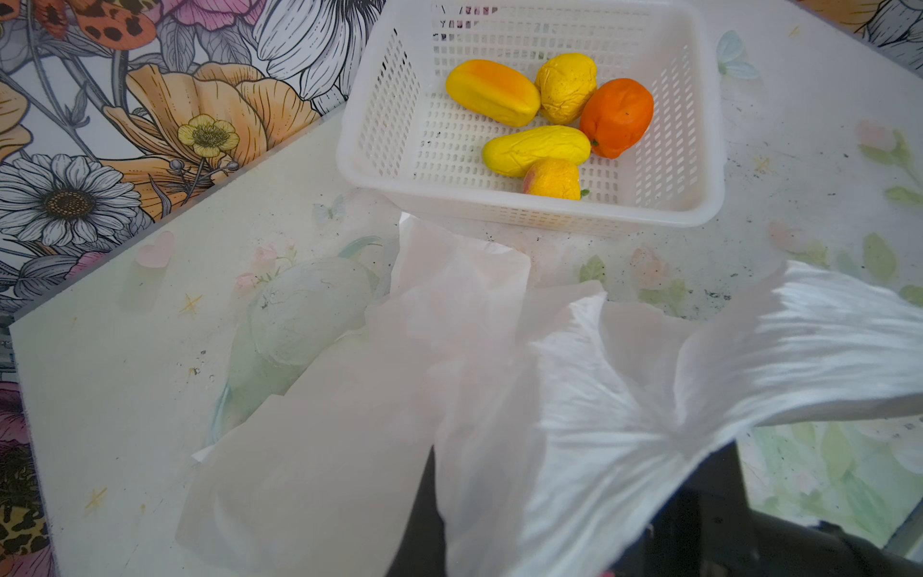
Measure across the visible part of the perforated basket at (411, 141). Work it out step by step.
Real span ≈ 36.0 cm
Opposite edges: (343, 117), (720, 117)
Span in the image = 720 - 343 = 377 px
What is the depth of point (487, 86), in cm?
40.4
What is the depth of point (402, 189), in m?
0.301
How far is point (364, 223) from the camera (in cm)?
41.3
